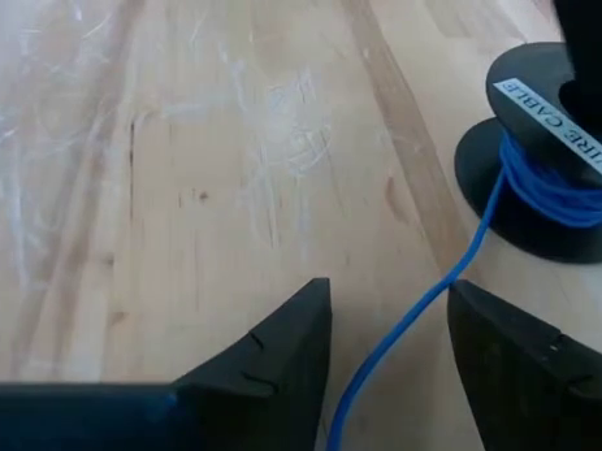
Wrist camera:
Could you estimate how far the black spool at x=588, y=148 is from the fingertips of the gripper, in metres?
0.061 m

